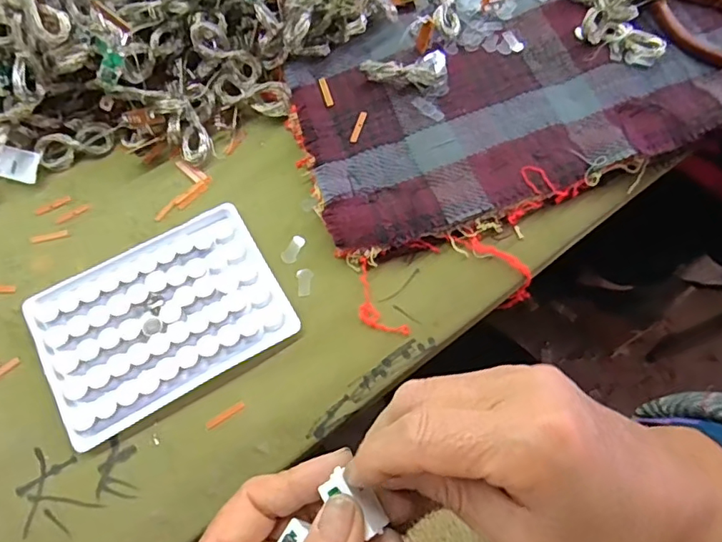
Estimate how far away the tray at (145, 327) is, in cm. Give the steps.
Opposite edges: (47, 382), (265, 259)
Physical size ≈ 13.9 cm
Apparent size = sqrt((265 - 47)^2 + (382 - 259)^2) = 250 px
Focal length ≈ 540 px
Distance from the camera = focal length * physical size / apparent size = 540 * 13.9 / 250 = 30.0 cm
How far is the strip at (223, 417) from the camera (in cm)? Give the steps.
Opposite edges: (206, 428), (244, 403)
Physical size ≈ 2.3 cm
Apparent size = sqrt((244 - 206)^2 + (428 - 403)^2) = 45 px
Distance from the camera = focal length * physical size / apparent size = 540 * 2.3 / 45 = 27.6 cm
